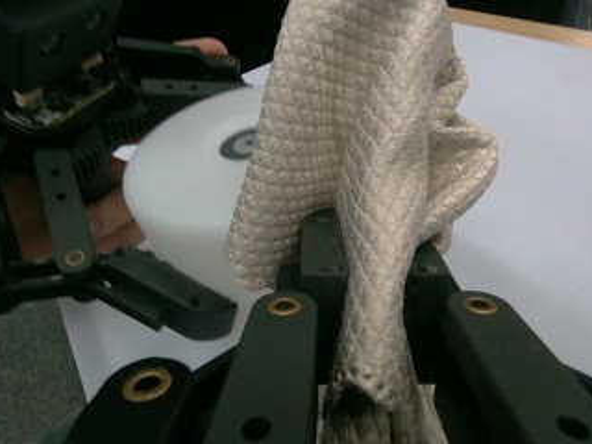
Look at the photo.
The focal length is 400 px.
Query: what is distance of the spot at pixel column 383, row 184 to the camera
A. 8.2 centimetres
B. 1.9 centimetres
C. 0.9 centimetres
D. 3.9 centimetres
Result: A. 8.2 centimetres
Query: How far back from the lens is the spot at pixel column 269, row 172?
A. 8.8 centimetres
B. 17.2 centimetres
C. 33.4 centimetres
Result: A. 8.8 centimetres
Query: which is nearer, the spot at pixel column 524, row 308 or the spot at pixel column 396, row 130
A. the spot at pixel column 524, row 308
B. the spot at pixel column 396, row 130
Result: B. the spot at pixel column 396, row 130
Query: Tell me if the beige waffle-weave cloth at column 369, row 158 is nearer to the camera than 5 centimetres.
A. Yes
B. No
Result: B. No
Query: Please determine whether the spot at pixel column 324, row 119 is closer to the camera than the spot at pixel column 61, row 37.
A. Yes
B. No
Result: A. Yes
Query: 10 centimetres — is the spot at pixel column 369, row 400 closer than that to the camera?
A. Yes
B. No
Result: A. Yes
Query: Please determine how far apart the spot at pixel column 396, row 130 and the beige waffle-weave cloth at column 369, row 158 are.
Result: 0.8 centimetres
